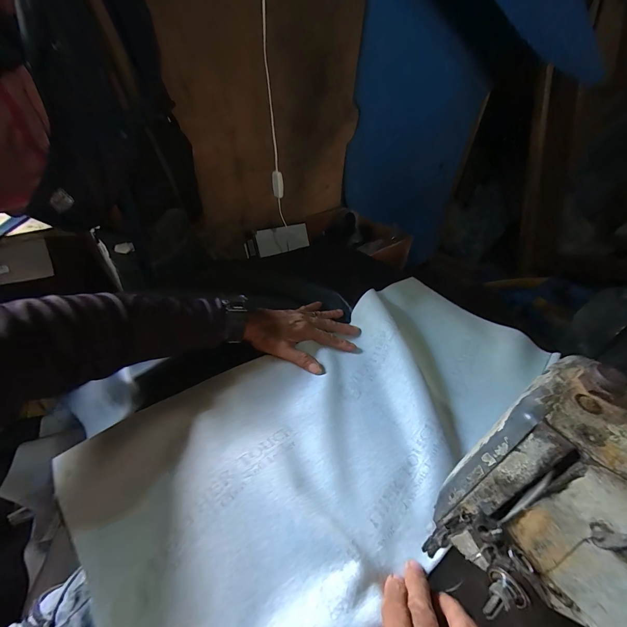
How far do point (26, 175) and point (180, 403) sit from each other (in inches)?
17.93

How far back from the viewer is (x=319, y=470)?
1.123ft

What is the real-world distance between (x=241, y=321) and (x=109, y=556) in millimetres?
279

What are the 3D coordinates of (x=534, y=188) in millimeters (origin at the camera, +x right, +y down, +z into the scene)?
(1397, -788, 1952)

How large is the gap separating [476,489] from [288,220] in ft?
3.671

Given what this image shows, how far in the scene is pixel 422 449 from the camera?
366 mm

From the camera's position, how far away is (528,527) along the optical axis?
0.539 feet

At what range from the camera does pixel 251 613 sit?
247mm

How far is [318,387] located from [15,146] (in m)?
0.592

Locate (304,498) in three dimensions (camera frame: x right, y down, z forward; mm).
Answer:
(-9, 185, 309)

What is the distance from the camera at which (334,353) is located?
1.586 ft

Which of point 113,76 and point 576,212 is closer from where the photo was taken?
point 113,76

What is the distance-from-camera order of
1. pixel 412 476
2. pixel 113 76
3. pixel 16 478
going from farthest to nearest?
pixel 16 478 > pixel 113 76 > pixel 412 476

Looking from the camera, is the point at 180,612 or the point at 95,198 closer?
the point at 180,612

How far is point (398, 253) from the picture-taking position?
1094mm

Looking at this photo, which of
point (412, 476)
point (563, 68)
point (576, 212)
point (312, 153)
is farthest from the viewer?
point (576, 212)

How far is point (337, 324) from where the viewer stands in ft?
1.681

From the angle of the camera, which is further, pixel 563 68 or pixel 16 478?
pixel 563 68

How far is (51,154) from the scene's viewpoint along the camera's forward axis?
0.527 meters

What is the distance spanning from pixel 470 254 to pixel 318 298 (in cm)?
207.9

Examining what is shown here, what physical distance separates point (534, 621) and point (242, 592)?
0.251 m

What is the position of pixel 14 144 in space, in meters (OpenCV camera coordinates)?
(-0.460, -0.261, 0.476)

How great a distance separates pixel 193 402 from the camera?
1.243 feet
